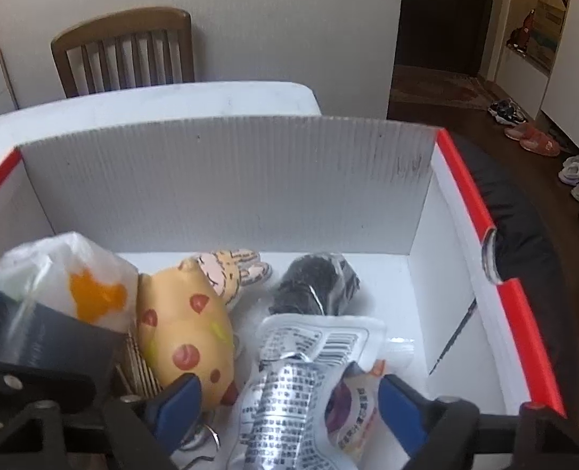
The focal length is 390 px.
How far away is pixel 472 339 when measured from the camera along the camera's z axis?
0.16 meters

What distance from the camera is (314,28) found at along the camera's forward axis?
1063mm

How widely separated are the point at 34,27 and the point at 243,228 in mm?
1252

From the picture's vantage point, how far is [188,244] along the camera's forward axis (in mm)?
282

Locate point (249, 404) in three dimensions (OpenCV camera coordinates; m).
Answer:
(-0.014, 0.058, 0.128)

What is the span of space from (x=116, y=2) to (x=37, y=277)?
1.17 meters

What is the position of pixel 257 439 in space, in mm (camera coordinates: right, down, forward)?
(-11, 66, 117)

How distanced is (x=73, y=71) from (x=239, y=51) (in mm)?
531

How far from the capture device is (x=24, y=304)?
13.0cm

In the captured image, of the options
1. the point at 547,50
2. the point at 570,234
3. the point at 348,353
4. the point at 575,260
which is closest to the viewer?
the point at 348,353

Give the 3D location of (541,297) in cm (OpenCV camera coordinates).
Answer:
(15.7, 3.4, 20.9)

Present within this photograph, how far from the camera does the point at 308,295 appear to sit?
0.21 m

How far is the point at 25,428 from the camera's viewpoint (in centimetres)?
6.6

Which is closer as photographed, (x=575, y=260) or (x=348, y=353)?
(x=348, y=353)

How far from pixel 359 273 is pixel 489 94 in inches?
109.29

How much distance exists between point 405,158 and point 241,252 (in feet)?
0.39

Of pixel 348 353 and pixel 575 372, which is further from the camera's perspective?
pixel 575 372

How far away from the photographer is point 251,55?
1.12 meters

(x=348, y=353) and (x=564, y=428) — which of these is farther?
(x=348, y=353)

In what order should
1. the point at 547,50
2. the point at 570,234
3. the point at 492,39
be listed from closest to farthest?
the point at 570,234, the point at 547,50, the point at 492,39

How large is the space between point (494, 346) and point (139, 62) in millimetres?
1247

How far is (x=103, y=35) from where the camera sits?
0.99m

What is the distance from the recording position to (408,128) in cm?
21.5
